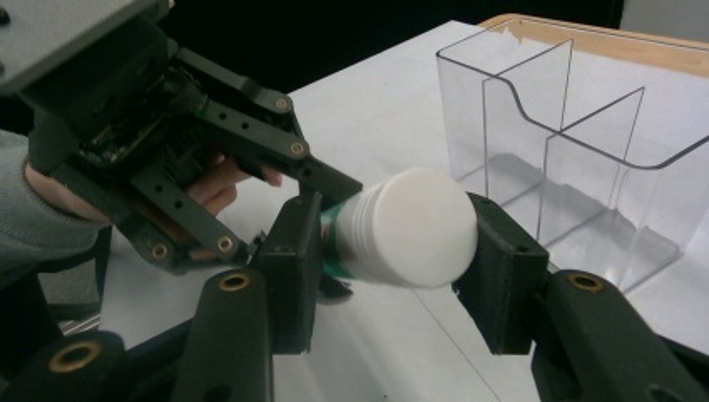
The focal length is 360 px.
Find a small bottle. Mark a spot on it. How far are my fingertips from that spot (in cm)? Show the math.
Where the fingertips would meet: at (382, 221), depth ≈ 11.2 cm
Small bottle: at (400, 231), depth ≈ 8.5 cm
Ahead = object depth − fingertip depth = 8.5 − 11.2 = -2.7 cm
Right of the fingertips ≈ 0.2 cm
Down from the fingertips ≈ 0.1 cm
Distance = √(ahead² + right² + down²) = √((-2.7)² + 0.2² + 0.1²) = 2.7 cm
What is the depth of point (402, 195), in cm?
8.6
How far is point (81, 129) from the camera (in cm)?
12.9
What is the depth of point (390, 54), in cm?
49.0
